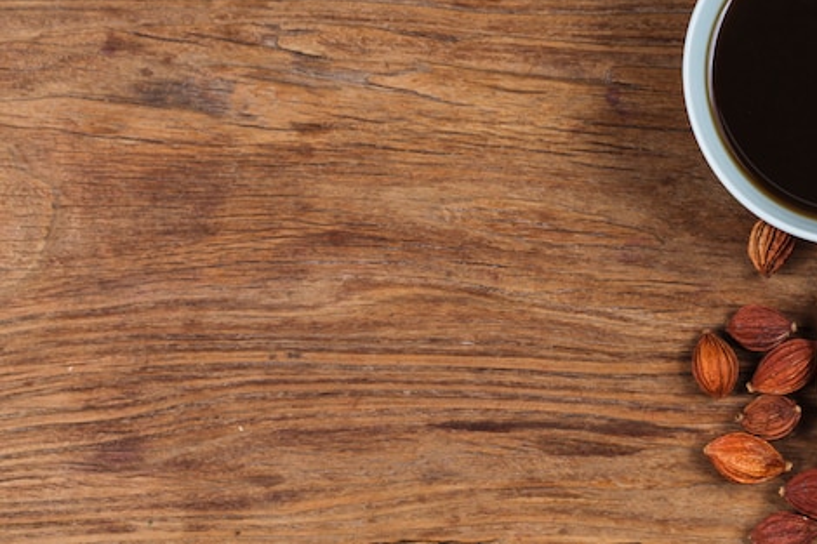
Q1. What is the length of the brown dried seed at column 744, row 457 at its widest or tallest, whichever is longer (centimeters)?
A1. The physical length of the brown dried seed at column 744, row 457 comes to roughly 3.1 cm.

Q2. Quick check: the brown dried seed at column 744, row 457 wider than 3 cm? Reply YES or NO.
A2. NO

